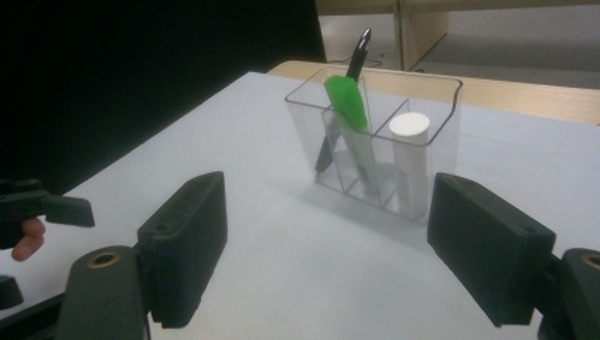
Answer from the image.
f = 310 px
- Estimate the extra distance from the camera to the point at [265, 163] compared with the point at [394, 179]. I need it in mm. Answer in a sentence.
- Along the depth axis, the point at [265, 163] lies beyond the point at [394, 179] by 137 mm.
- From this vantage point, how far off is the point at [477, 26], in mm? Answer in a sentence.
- The z-distance from the camera to the point at [477, 26] is 2006 mm.
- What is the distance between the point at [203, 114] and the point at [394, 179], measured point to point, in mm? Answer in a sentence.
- The point at [394, 179] lies at a distance from the point at [203, 114] of about 386 mm.
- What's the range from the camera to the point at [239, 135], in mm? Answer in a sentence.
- Relative to the camera, the point at [239, 135] sits at a depth of 443 mm.
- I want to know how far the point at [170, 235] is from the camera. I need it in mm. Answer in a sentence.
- The z-distance from the camera to the point at [170, 235] is 64 mm.
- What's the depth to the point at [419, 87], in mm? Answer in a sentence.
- From the look of it, the point at [419, 87] is 238 mm from the camera.
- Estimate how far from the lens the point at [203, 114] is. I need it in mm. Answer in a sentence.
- In this image, the depth of the point at [203, 114] is roughly 525 mm.
